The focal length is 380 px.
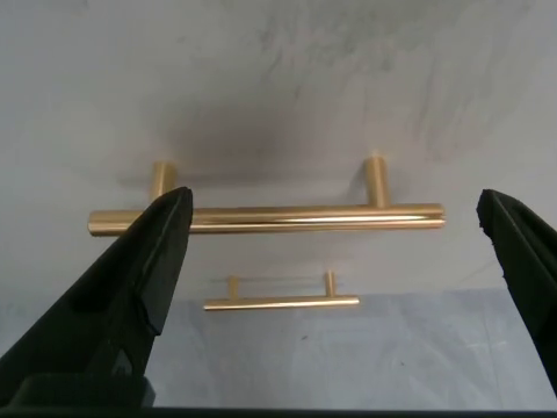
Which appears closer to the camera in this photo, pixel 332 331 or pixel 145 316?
pixel 145 316

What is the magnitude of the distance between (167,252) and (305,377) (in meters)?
0.457

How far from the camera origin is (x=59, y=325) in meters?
0.079

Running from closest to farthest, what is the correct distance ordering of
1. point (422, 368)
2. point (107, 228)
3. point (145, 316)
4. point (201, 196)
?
point (145, 316)
point (107, 228)
point (201, 196)
point (422, 368)

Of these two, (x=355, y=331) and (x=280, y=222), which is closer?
(x=280, y=222)

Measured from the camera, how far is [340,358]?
1.682ft

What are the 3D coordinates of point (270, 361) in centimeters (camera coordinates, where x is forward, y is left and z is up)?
(52.2, 1.0, -21.0)

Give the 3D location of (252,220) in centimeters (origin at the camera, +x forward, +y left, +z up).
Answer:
(20.2, 1.3, -0.6)

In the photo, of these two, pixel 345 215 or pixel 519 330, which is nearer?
pixel 345 215

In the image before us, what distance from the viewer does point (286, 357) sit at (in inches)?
20.54

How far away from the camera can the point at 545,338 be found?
0.092 metres

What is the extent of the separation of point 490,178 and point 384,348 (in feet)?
1.140

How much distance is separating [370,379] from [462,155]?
38.4cm

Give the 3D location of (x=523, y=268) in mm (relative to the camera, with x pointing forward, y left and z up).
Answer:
(98, -67, -16)

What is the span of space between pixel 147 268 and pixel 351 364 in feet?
1.551

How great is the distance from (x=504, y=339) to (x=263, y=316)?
1.108ft

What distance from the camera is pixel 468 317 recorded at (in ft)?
1.680

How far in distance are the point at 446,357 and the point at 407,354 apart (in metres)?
0.052

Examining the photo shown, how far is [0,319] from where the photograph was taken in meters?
0.577

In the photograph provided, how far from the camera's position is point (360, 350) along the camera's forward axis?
0.513 metres

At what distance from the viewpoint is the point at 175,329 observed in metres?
0.551

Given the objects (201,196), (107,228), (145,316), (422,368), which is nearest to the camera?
(145,316)

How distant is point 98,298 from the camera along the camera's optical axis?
8.8 centimetres
